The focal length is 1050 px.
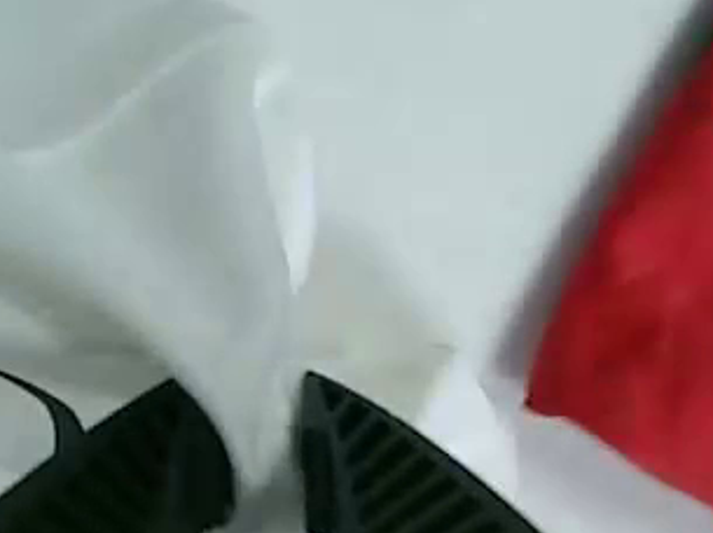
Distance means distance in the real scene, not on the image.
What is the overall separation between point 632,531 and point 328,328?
3.87 inches

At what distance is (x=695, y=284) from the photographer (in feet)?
0.83

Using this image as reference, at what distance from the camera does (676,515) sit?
284 mm

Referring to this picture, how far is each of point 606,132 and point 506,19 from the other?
39 mm

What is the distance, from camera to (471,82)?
0.26m

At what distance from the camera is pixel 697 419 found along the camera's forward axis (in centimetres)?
24.9

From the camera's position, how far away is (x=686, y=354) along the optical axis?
0.823 ft

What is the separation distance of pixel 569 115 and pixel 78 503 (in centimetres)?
19.3

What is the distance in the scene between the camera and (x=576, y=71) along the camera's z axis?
0.875ft

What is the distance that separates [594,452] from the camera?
10.99 inches

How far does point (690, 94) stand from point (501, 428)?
95 mm

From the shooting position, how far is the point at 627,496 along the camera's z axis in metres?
0.28

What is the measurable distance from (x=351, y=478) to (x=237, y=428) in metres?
0.02

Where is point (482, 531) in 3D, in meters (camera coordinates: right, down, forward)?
(0.012, 0.026, 0.104)

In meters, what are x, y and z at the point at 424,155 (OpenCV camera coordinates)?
(0.017, -0.028, 0.264)

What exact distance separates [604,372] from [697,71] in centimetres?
7.7

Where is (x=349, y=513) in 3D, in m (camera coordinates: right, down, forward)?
(-0.001, 0.026, 0.112)

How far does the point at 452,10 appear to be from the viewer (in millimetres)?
260
